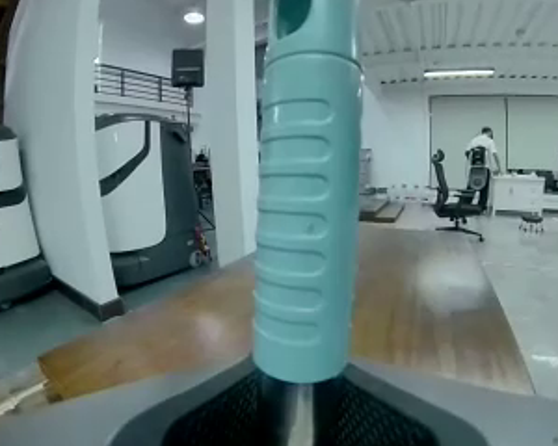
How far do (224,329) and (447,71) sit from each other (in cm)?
517.6

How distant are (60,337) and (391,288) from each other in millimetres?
1376

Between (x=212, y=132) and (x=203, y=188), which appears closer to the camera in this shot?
(x=212, y=132)

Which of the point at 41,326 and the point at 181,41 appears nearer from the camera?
the point at 41,326

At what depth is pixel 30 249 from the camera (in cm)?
140.2

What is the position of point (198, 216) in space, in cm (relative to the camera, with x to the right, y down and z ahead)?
(-57.5, -4.6, 194.8)

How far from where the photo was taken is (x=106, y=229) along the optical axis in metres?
1.481

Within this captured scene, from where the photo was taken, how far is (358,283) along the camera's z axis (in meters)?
0.545

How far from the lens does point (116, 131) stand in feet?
4.722

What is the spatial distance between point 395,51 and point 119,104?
6.190 meters

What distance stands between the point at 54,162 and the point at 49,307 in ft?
2.617

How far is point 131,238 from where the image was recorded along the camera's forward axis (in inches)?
59.92

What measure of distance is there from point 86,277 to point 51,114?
0.846 m

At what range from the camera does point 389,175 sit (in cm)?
540.4

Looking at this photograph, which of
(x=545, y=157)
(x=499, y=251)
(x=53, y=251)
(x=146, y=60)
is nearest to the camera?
(x=53, y=251)

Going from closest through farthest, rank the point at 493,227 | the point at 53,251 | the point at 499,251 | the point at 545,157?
the point at 53,251
the point at 499,251
the point at 493,227
the point at 545,157

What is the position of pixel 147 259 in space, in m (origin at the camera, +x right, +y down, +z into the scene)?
(-0.786, 0.218, 1.590)

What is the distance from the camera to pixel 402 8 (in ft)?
8.607

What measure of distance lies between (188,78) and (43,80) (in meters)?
1.183

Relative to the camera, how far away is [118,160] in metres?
1.460

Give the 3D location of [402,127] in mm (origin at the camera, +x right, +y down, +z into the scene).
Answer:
(2429, -1894, 5066)

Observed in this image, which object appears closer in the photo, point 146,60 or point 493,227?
point 493,227

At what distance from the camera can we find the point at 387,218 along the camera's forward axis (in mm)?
4470
